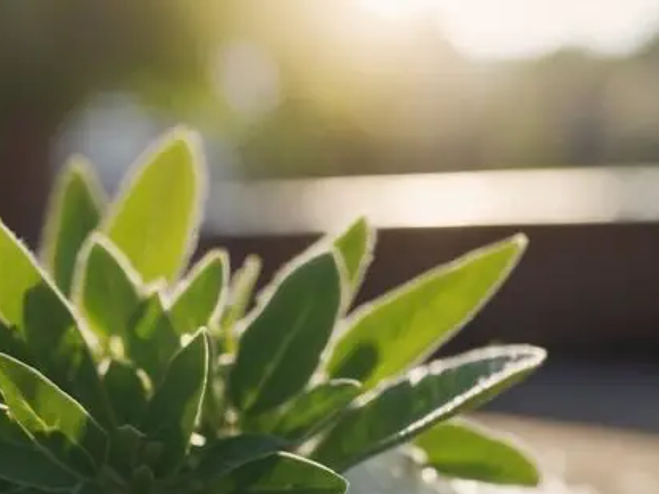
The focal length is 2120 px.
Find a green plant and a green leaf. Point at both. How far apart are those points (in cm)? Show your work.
Green plant: pixel (116, 378), depth ≈ 27.2 cm
Green leaf: pixel (423, 401), depth ≈ 28.0 cm
Gap across the image ≈ 4.1 cm
Depth gap = 28.0 - 27.2 = 0.8 cm
Total distance = √(gap across the image² + depth gap²) = √(4.1² + 0.8²) = 4.2 cm
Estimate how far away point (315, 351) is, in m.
0.283
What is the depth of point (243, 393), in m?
0.285
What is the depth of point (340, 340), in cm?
29.4
